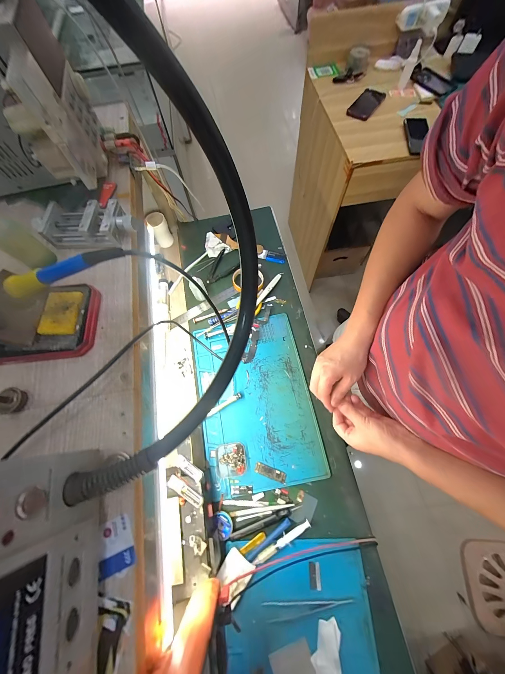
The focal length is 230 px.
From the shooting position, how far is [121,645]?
18.6cm

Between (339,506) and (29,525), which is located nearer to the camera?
(29,525)

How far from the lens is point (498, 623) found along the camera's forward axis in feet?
2.898

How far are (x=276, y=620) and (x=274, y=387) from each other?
1.294 ft

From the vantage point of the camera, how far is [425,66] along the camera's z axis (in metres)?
0.877

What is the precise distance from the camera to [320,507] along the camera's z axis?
0.461 metres

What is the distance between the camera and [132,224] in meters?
0.325

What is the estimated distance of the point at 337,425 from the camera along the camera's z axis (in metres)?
0.426

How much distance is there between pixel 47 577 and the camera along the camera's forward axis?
0.148 meters

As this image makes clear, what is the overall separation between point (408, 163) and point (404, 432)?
0.889 meters

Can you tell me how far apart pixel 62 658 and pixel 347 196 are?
1.119 m

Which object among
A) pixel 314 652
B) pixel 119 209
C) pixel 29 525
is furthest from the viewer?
pixel 314 652

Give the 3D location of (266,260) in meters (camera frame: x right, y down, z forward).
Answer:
(0.041, -0.218, 0.671)

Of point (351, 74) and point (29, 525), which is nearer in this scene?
point (29, 525)

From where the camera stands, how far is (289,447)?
498 millimetres

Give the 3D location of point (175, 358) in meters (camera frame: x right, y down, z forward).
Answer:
(-0.189, 0.054, 0.578)

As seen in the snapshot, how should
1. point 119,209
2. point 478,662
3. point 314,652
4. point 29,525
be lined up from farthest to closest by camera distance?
point 478,662 → point 314,652 → point 119,209 → point 29,525

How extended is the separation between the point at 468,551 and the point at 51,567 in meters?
1.507

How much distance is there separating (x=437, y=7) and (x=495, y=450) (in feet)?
4.672

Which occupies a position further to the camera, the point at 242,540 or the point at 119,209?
the point at 242,540

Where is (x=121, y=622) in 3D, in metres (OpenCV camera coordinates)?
(-0.107, 0.232, 0.190)

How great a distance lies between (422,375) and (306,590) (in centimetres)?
44.1

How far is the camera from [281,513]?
0.450 m
